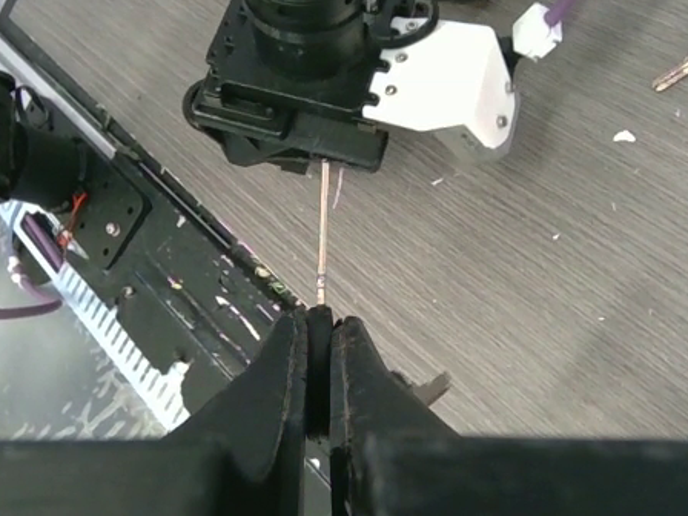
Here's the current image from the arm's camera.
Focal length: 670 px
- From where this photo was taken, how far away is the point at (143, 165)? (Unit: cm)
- Looking through the camera, the point at (143, 165) is about 54cm away.
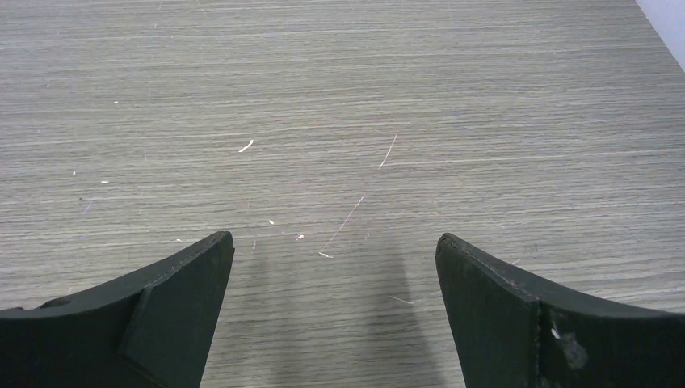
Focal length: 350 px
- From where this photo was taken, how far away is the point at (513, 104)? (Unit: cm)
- Looking through the camera, the point at (513, 104) is about 25cm away.
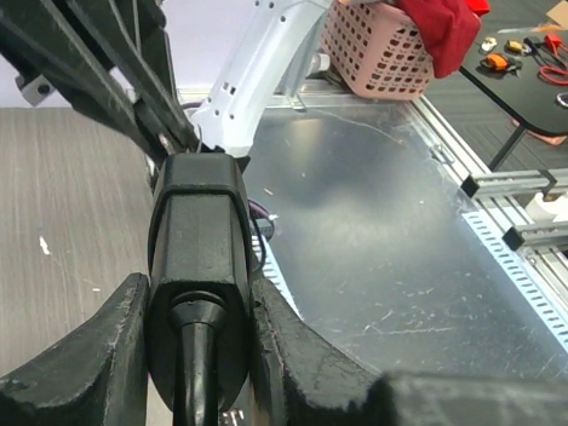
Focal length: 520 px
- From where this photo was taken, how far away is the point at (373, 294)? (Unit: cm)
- Looking through the camera, the point at (373, 294) is about 70cm away.
